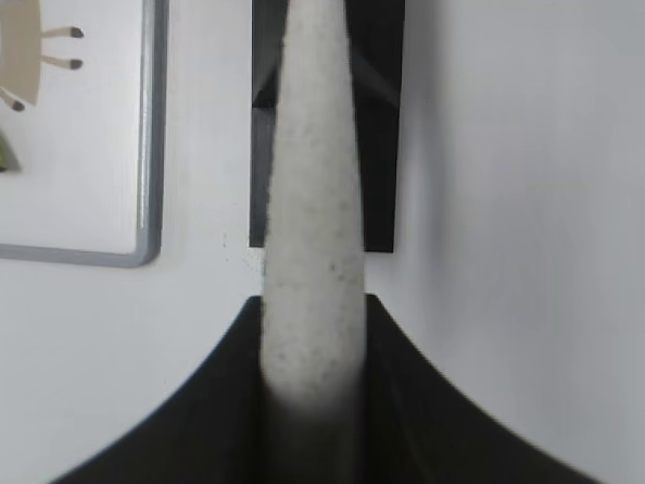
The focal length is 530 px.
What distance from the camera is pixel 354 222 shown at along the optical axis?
91 millimetres

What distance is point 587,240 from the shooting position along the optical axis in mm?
294

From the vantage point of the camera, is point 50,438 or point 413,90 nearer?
point 413,90

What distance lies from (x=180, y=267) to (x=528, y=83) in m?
0.214

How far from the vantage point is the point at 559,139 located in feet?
0.940

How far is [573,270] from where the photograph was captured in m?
0.297

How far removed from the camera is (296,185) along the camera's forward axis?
0.292 feet

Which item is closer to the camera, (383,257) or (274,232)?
(274,232)

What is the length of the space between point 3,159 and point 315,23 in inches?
10.14

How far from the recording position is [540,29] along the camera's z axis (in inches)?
10.95

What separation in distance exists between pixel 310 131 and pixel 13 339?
0.294m

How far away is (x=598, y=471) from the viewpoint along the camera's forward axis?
31.5 cm

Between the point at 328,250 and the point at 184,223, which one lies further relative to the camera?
the point at 184,223

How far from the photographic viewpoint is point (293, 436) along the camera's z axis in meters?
0.084

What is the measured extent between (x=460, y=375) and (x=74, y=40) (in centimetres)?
28.0

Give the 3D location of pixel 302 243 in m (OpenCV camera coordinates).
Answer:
(-0.003, 0.000, 0.087)

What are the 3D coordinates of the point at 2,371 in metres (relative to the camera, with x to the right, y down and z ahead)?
(-0.188, 0.076, 0.316)
